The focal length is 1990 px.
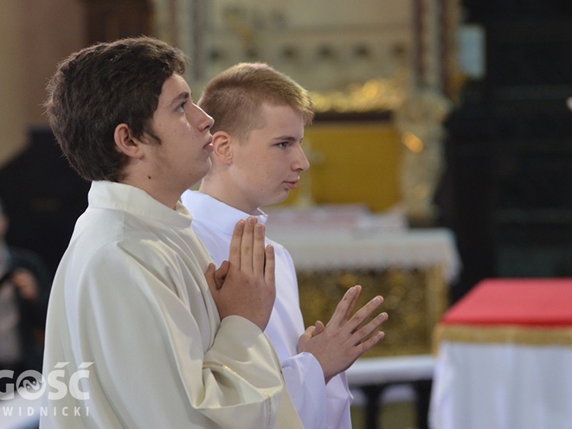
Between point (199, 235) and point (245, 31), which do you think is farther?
point (245, 31)

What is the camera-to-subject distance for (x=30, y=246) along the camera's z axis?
1861cm

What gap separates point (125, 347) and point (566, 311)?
4180 millimetres

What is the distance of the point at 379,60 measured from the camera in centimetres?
1788

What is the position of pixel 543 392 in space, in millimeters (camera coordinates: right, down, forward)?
(877, 607, 6789)

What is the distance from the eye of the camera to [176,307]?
3.10 meters

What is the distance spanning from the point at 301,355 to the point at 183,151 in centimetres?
69

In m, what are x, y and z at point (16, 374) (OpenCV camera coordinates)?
(-1.60, 0.96, 11.85)

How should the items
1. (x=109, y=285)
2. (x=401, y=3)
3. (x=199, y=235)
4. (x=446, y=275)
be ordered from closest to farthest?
(x=109, y=285)
(x=199, y=235)
(x=446, y=275)
(x=401, y=3)

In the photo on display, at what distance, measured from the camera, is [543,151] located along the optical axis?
1837cm

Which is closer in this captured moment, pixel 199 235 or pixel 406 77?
pixel 199 235

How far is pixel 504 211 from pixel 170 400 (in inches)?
609

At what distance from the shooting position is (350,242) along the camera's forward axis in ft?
49.2

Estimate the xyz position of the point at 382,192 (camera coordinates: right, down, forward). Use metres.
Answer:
(0.87, -0.20, 17.99)

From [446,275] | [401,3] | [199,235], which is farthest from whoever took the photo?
[401,3]

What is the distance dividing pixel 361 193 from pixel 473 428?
11.1 meters

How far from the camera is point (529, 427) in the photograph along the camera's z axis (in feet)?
22.4

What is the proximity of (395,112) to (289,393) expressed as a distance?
13.6 meters

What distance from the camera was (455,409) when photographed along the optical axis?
6.93m

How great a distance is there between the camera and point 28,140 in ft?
63.6

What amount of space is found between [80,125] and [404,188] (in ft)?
45.2

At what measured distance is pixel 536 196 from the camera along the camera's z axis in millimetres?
18338
